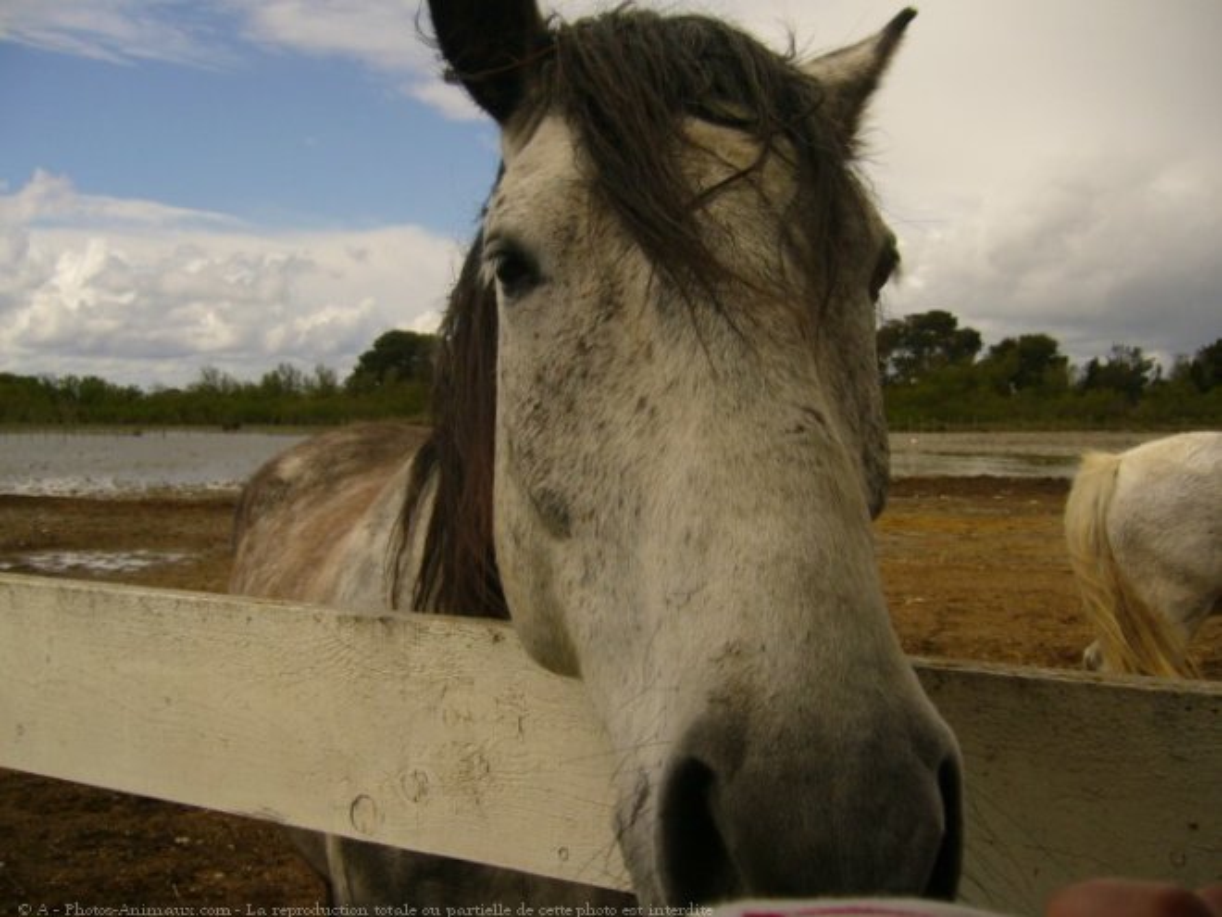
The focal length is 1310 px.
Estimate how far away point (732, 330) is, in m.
1.852
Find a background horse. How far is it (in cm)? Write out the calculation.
Position in the image: (1148, 551)
Opposite edges: (1135, 671), (1159, 439)
Span in pixels = √((1159 - 1135)² + (671 - 439)²) = 233 px
Actual span ≈ 75.0 cm
Depth = focal length × actual span / span in pixels = 1310 × 75.0 / 233 = 421.7 cm
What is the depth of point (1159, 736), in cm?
179.4
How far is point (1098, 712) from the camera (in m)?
1.811
